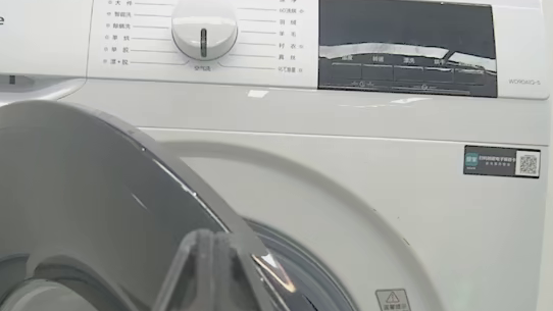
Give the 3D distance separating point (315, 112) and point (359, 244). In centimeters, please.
About 11.8 cm apart.
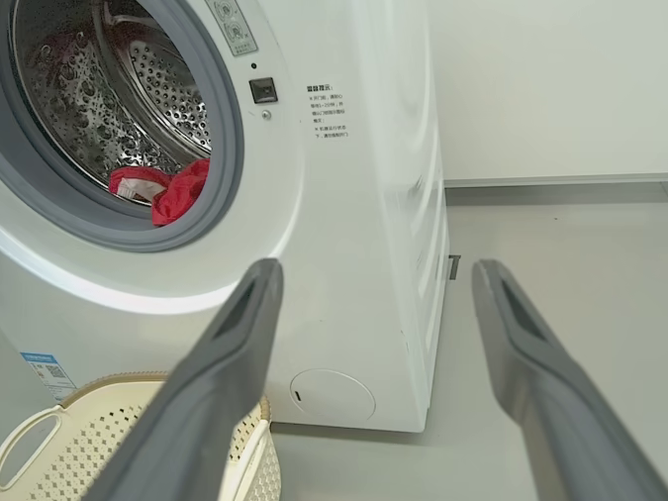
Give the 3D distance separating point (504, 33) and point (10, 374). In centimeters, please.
About 112.3 cm apart.
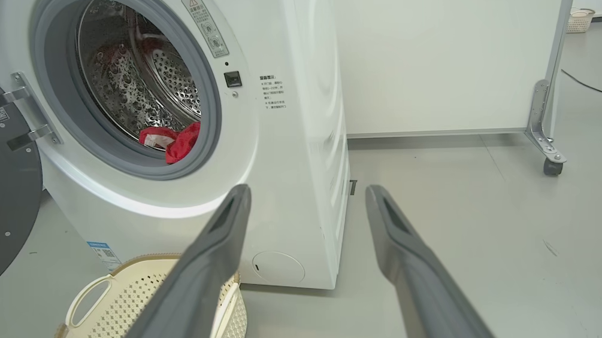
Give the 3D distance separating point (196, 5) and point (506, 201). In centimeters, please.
About 85.8 cm apart.
